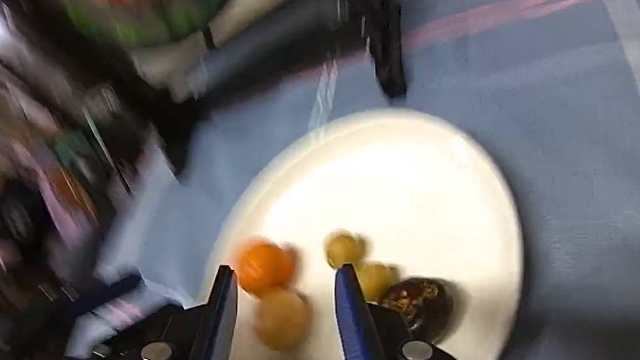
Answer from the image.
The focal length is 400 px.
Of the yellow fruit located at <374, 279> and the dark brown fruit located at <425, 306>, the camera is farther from the yellow fruit.
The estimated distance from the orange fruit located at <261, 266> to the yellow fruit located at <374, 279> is four inches.
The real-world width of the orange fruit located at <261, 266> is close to two inches.
